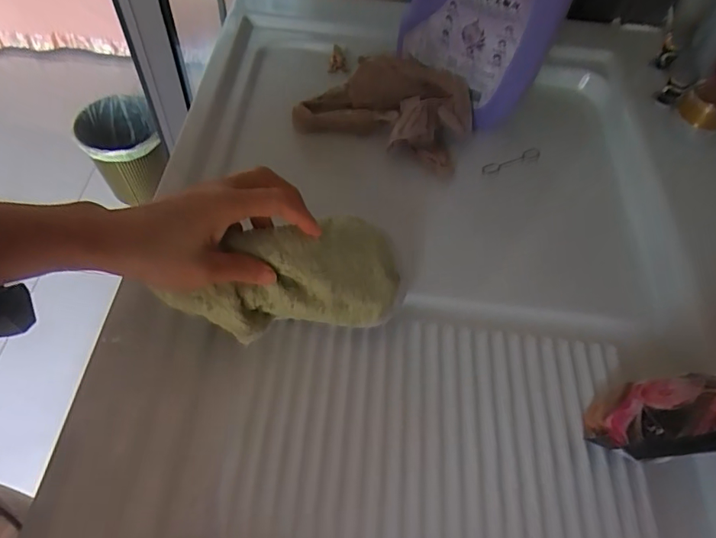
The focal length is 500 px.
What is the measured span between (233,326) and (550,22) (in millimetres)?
417

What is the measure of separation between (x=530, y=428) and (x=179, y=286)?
31.3cm

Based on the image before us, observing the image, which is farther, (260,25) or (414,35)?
(260,25)

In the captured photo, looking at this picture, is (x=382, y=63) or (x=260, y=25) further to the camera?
(x=260, y=25)

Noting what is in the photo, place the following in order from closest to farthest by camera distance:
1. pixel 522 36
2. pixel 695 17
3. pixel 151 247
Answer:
pixel 151 247 < pixel 522 36 < pixel 695 17

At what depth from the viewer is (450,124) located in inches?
21.40

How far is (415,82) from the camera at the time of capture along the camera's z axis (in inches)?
22.20

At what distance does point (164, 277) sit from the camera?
31.9cm

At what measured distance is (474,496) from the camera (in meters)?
0.422

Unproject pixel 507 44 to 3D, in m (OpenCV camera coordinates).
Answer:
(0.149, -0.223, 0.495)

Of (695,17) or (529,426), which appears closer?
(529,426)

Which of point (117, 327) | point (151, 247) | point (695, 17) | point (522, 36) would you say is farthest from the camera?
point (695, 17)

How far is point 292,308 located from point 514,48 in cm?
34.1

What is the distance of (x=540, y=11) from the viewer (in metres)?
0.467

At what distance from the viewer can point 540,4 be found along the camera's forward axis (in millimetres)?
464

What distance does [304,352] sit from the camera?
0.435 metres

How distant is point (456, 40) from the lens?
1.713ft

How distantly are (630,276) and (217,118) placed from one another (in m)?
0.781

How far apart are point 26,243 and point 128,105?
4.545ft

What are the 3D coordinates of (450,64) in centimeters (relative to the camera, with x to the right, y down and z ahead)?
(10.2, -22.5, 54.8)

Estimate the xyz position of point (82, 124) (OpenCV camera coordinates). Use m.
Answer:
(-0.871, -0.457, 1.574)

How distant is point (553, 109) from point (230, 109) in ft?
1.793

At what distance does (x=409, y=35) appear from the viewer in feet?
1.861
